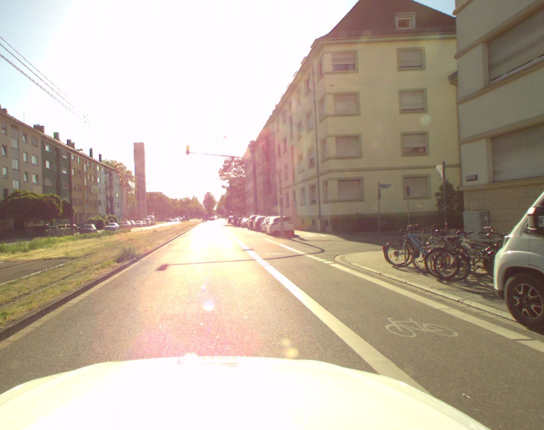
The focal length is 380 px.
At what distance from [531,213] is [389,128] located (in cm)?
2548

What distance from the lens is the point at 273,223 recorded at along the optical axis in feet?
92.2

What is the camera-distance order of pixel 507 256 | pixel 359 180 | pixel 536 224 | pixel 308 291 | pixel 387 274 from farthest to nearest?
pixel 359 180, pixel 387 274, pixel 308 291, pixel 507 256, pixel 536 224

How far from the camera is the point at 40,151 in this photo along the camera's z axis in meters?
52.9

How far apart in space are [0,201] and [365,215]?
139 ft

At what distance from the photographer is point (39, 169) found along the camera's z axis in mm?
52259

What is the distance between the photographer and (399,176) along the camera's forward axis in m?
29.5

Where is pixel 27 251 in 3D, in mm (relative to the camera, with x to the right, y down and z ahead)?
(-11818, 1751, 16334)

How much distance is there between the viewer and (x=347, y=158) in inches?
1136

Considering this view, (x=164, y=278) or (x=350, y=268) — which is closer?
(x=164, y=278)

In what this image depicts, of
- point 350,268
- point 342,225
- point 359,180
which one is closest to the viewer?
point 350,268

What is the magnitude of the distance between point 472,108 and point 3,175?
1985 inches

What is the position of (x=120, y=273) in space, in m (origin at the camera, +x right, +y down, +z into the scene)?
(-4.32, 1.65, 10.04)

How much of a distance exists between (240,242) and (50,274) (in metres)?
12.9

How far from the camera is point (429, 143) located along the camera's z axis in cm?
2986

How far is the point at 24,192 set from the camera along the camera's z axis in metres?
40.7

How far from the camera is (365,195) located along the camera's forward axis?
95.4 ft

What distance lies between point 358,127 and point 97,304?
1012 inches

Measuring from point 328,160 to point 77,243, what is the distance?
18.8m

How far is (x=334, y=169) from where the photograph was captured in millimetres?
28645

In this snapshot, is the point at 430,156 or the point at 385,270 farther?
the point at 430,156

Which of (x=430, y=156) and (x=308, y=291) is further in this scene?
(x=430, y=156)

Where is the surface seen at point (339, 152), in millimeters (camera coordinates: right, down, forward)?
(4617, -4542, 28950)
